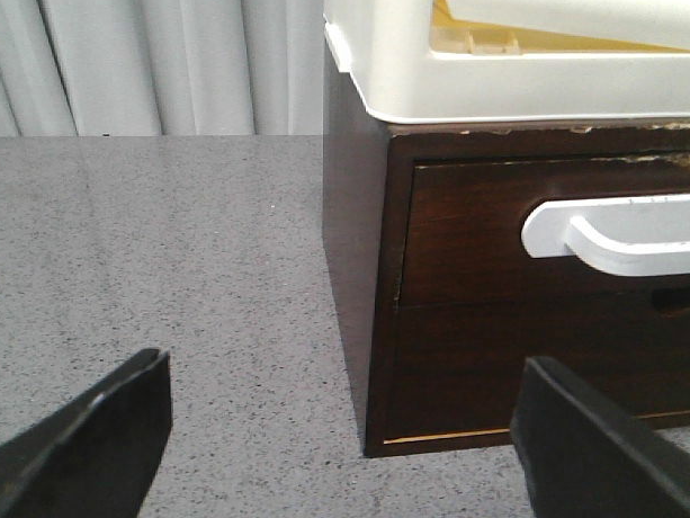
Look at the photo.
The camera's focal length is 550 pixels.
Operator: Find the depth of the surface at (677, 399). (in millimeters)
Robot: It's 355 mm away.
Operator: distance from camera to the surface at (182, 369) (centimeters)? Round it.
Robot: It's about 40 cm away.
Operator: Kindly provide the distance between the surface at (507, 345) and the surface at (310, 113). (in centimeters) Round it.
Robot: 50 cm
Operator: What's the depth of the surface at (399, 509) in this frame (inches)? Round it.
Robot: The depth is 13 in.
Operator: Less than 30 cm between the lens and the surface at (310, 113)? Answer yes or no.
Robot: No.
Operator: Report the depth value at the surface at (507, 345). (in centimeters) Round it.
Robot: Maybe 31 cm.
